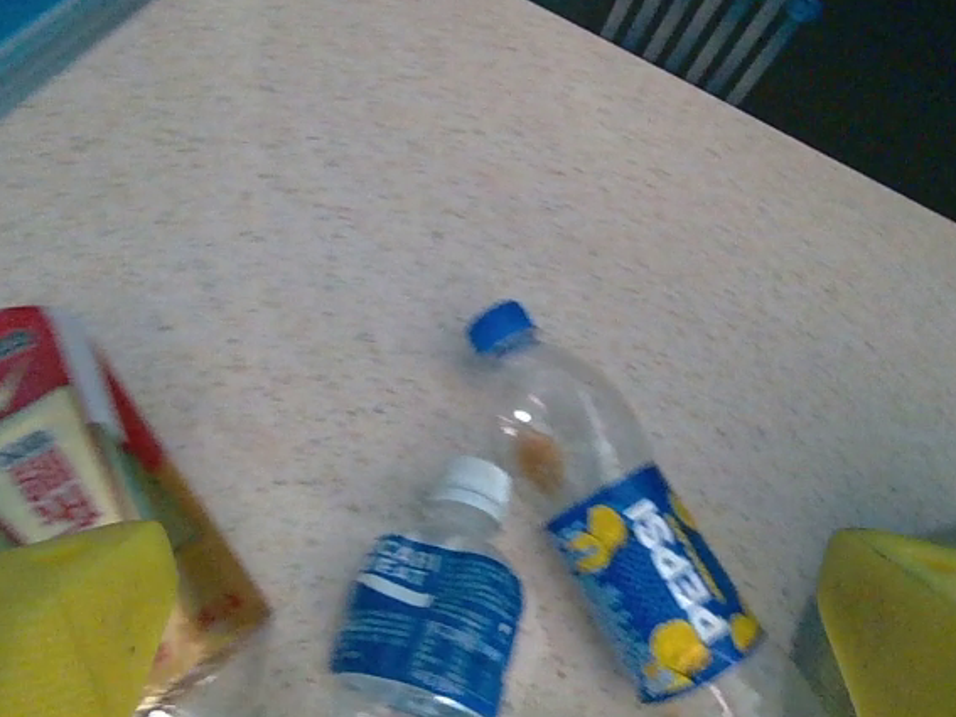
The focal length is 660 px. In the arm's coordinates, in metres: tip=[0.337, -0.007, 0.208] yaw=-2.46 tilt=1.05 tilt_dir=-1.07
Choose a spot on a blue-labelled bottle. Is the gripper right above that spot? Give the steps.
Blue-labelled bottle: pixel (434, 619)
Going straight down, the gripper lands at: (356, 645)
Error right in the picture: about 0.023 m
Error up in the picture: about 0.008 m
Picture right, in the arm's axes = (cos(yaw), sin(yaw)) = (cos(-2.46), sin(-2.46)) = (-0.777, -0.630)
Picture up, in the arm's axes = (-sin(yaw), cos(yaw)) = (0.630, -0.777)
Move = error right * picture right + error up * picture up = 0.023 * (-0.777, -0.630) + 0.008 * (0.630, -0.777) = (-0.013, -0.021) m
Goal = tip + move = (0.337, -0.007) + (-0.013, -0.021) = (0.324, -0.028) m
Distance to move = sqrt((-0.013)^2 + (-0.021)^2) = 0.025 m
Lined up (within 0.02 m)? 0.025 >= 0.02, so no
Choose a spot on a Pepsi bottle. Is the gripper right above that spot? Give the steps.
Pepsi bottle: pixel (641, 542)
Going straight down, the gripper lands at: (356, 645)
Error right in the picture: about 0.104 m
Error up in the picture: about 0.039 m
Picture right, in the arm's axes = (cos(yaw), sin(yaw)) = (cos(-2.46), sin(-2.46)) = (-0.777, -0.630)
Picture up, in the arm's axes = (-sin(yaw), cos(yaw)) = (0.630, -0.777)
Move = error right * picture right + error up * picture up = 0.104 * (-0.777, -0.630) + 0.039 * (0.630, -0.777) = (-0.056, -0.096) m
Goal = tip + move = (0.337, -0.007) + (-0.056, -0.096) = (0.281, -0.103) m
Distance to move = sqrt((-0.056)^2 + (-0.096)^2) = 0.111 m
Lined up (within 0.02 m)? 0.111 >= 0.02, so no
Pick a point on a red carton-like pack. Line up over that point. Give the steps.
Red carton-like pack: pixel (44, 441)
Going straight down, the gripper lands at: (356, 645)
Error right in the picture: about -0.106 m
Error up in the picture: about 0.052 m
Picture right, in the arm's axes = (cos(yaw), sin(yaw)) = (cos(-2.46), sin(-2.46)) = (-0.777, -0.630)
Picture up, in the arm's axes = (-sin(yaw), cos(yaw)) = (0.630, -0.777)
Move = error right * picture right + error up * picture up = -0.106 * (-0.777, -0.630) + 0.052 * (0.630, -0.777) = (0.115, 0.026) m
Goal = tip + move = (0.337, -0.007) + (0.115, 0.026) = (0.452, 0.019) m
Distance to move = sqrt(0.115^2 + 0.026^2) = 0.118 m
Lined up before moving (within 0.02 m)? 0.118 >= 0.02, so no
